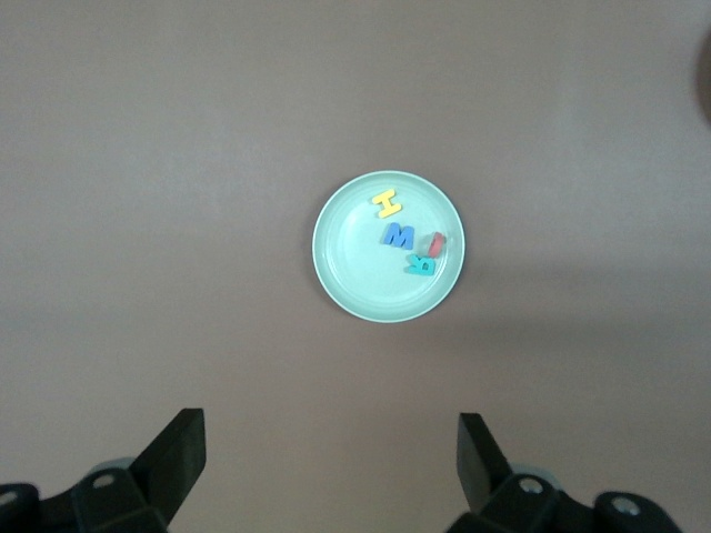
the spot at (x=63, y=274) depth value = 23 inches
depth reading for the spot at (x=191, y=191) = 23 inches
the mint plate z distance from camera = 23 inches
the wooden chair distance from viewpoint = Not visible
